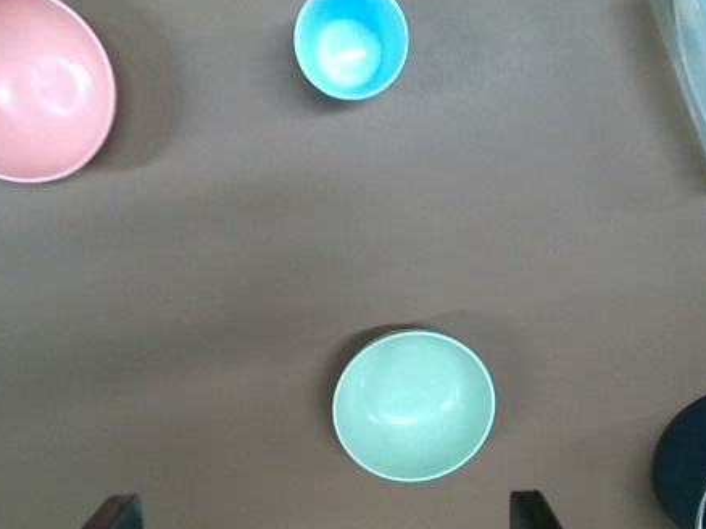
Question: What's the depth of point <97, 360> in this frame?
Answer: 55cm

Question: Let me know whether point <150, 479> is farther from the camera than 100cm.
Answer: no

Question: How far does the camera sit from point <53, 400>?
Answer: 56cm

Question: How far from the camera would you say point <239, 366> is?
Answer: 55cm

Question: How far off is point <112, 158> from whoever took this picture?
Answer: 51cm

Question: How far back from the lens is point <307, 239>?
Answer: 53cm

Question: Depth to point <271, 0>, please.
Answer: 49cm

